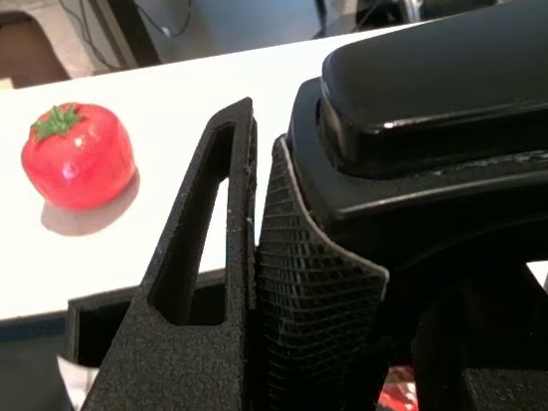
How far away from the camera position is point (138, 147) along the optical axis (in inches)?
19.65

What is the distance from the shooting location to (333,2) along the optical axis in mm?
1673

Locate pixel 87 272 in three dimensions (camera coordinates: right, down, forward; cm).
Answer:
(-12.4, 4.4, 43.3)

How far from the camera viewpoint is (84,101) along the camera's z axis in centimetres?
55.5

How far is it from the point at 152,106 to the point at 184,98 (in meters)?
0.027

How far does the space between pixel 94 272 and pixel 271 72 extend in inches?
8.26

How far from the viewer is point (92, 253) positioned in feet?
1.452

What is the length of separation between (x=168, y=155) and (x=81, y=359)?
0.222 metres

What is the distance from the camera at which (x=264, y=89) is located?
0.509 metres

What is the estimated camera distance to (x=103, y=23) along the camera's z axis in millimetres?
1408

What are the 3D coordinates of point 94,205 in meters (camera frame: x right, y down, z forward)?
(-0.126, 0.000, 0.454)

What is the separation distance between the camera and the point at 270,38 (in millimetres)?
1813

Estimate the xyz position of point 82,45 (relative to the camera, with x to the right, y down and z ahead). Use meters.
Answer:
(-0.476, -0.397, 1.576)

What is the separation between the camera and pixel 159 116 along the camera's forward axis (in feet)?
1.698

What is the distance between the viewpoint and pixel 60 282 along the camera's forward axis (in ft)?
1.421
